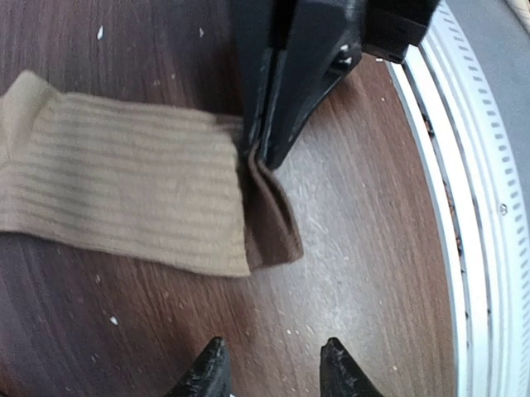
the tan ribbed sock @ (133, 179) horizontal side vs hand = left
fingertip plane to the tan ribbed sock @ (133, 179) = 53 mm
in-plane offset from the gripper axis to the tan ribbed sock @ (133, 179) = 68 mm to the left, 48 mm up
